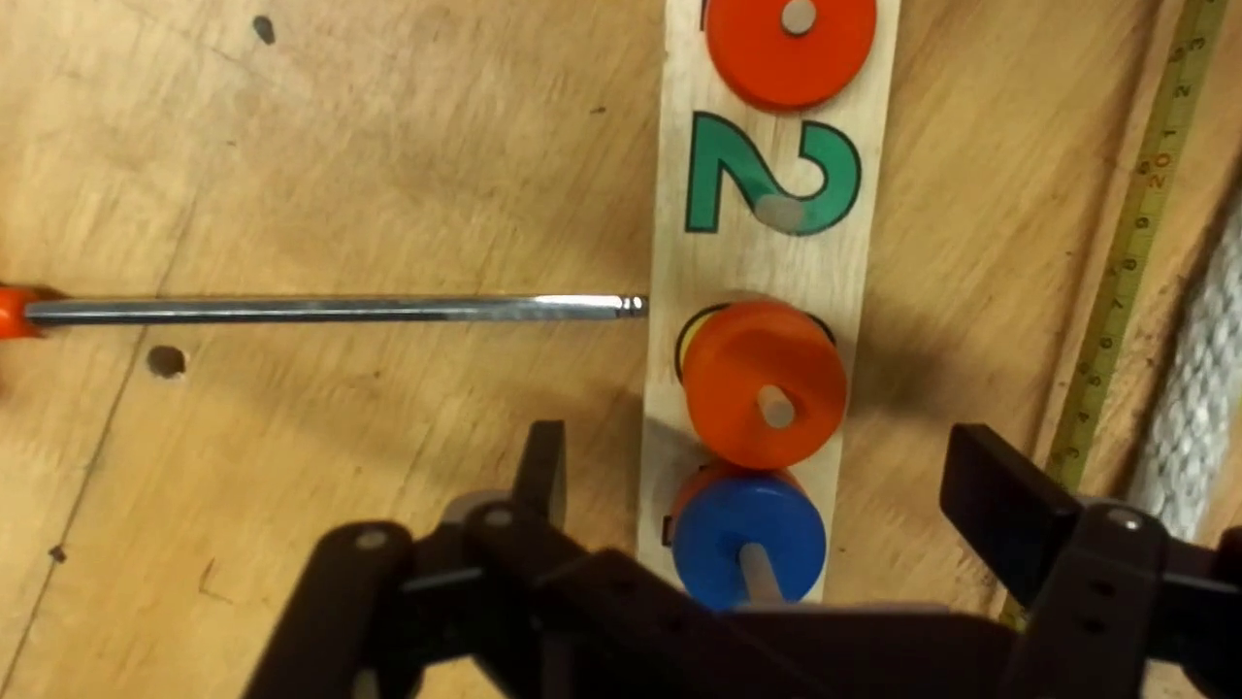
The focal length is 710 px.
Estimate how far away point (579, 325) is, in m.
0.190
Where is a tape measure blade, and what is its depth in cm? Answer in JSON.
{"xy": [1117, 292], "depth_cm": 17.4}
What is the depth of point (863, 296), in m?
0.190
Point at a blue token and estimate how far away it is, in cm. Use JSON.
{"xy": [727, 530], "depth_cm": 17.5}
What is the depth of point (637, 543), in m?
0.204
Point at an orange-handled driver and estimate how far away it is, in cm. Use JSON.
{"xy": [341, 311], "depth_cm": 17.9}
